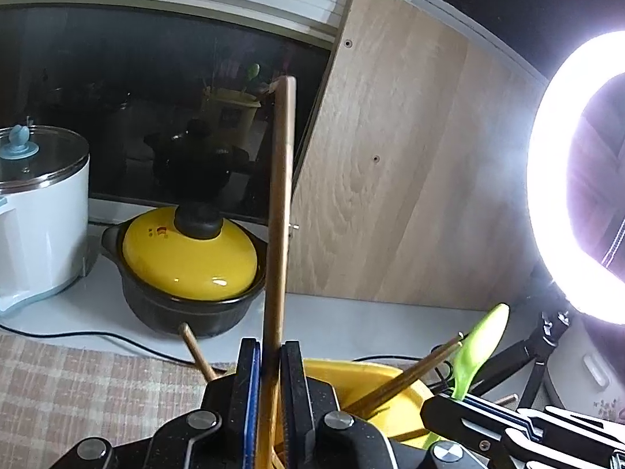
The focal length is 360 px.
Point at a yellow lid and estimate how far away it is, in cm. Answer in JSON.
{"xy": [213, 264], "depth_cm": 33.5}
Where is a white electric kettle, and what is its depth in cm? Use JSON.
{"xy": [18, 183], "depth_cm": 25.0}
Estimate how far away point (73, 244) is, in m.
0.342
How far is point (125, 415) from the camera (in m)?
0.271
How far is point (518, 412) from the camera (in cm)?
12.9
